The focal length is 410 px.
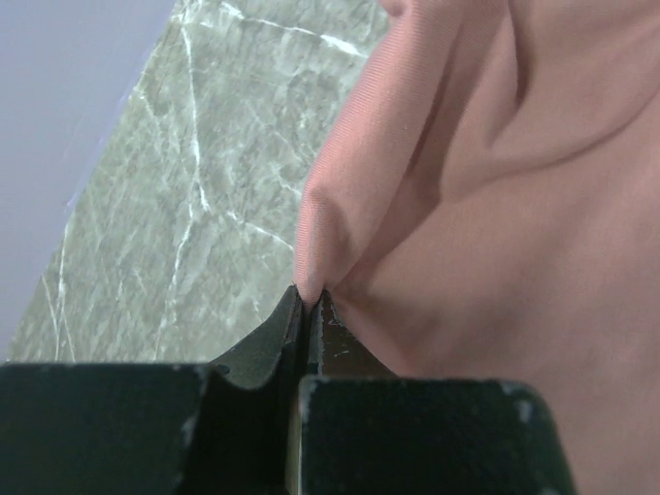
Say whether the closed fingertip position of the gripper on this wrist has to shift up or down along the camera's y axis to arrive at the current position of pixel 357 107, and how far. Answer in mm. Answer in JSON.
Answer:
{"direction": "up", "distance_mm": 63}

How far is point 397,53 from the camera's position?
12.4cm

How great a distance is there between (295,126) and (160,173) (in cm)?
13.9

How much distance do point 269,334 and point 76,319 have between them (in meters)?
0.366

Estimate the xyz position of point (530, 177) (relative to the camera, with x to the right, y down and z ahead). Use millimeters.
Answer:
(83, -30, 165)

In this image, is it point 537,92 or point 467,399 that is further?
point 537,92

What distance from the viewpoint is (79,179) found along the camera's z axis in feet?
1.295

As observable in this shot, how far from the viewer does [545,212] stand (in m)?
0.164

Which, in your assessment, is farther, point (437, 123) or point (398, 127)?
point (437, 123)

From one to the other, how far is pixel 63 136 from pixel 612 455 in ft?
1.453

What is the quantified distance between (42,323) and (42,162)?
0.170m

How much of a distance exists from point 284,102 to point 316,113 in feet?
0.096

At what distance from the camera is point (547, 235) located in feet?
0.538

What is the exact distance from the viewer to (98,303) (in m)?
0.363

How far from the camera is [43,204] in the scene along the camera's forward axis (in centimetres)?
39.1

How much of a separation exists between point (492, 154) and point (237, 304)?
18.4 cm

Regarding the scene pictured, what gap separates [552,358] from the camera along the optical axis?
161mm

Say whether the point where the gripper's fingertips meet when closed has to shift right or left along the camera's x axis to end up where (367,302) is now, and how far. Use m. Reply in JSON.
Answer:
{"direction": "right", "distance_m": 0.024}

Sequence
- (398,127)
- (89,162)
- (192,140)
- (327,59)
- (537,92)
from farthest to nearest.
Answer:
(89,162) → (192,140) → (327,59) → (537,92) → (398,127)

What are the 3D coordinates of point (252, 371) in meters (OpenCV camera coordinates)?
(-0.014, 0.023, 0.075)

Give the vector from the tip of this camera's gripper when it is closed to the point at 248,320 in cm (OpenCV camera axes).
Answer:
(-4.7, 2.8, 11.7)

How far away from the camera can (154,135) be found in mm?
340

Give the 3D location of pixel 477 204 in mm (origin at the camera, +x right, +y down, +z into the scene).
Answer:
(64, -20, 173)

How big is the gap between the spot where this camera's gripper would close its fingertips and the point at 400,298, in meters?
0.054

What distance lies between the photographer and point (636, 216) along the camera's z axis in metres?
0.150

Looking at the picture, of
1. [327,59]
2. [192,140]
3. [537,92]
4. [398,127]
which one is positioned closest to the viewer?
[398,127]

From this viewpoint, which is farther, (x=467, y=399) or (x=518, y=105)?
(x=518, y=105)
